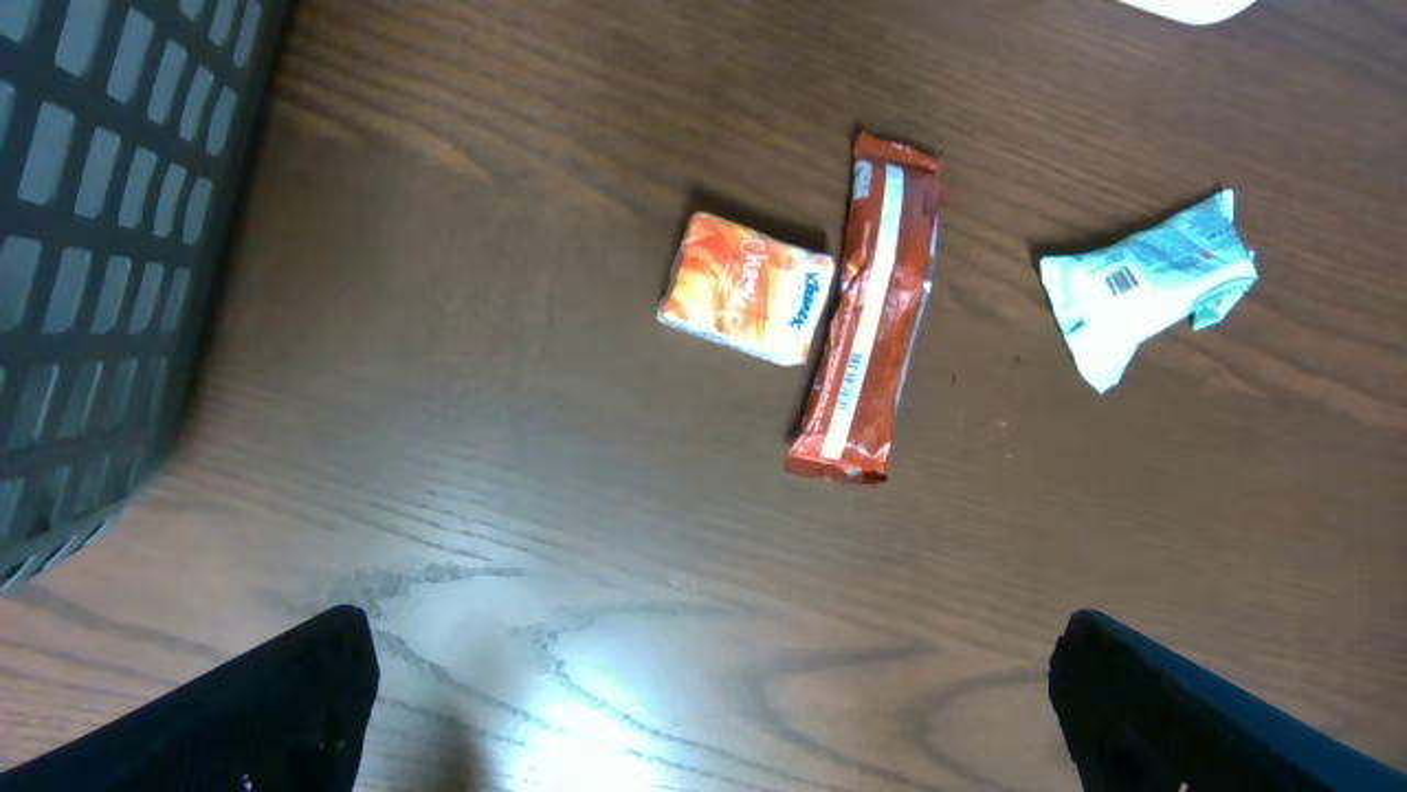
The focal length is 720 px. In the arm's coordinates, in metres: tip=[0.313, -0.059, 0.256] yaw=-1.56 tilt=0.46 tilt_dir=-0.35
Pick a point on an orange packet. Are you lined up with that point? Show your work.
Orange packet: at (843, 443)
Going straight down, the gripper lands at: (615, 448)
Gap right in the picture ~ 0.108 m
Gap up in the picture ~ 0.005 m
Picture right, in the arm's axes = (cos(yaw), sin(yaw)) = (cos(-1.56), sin(-1.56)) = (0.011, -1.000)
Picture up, in the arm's axes = (-sin(yaw), cos(yaw)) = (1.000, 0.011)
Move = gap right * picture right + gap up * picture up = 0.108 * (0.011, -1.000) + 0.005 * (1.000, 0.011) = (0.006, -0.108) m
Target = tip + move = (0.313, -0.059) + (0.006, -0.108) = (0.319, -0.167) m
Distance to move = sqrt(0.006**2 + (-0.108)**2) = 0.108 m
Lined up (within 0.02 m)? 0.108 >= 0.02, so no
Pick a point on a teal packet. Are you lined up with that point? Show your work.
Teal packet: at (1175, 273)
Going straight down, the gripper lands at: (615, 448)
Gap right in the picture ~ 0.283 m
Gap up in the picture ~ 0.091 m
Picture right, in the arm's axes = (cos(yaw), sin(yaw)) = (cos(-1.56), sin(-1.56)) = (0.011, -1.000)
Picture up, in the arm's axes = (-sin(yaw), cos(yaw)) = (1.000, 0.011)
Move = gap right * picture right + gap up * picture up = 0.283 * (0.011, -1.000) + 0.091 * (1.000, 0.011) = (0.094, -0.282) m
Target = tip + move = (0.313, -0.059) + (0.094, -0.282) = (0.407, -0.341) m
Distance to move = sqrt(0.094**2 + (-0.282)**2) = 0.297 m
Lined up (within 0.02 m)? 0.297 >= 0.02, so no
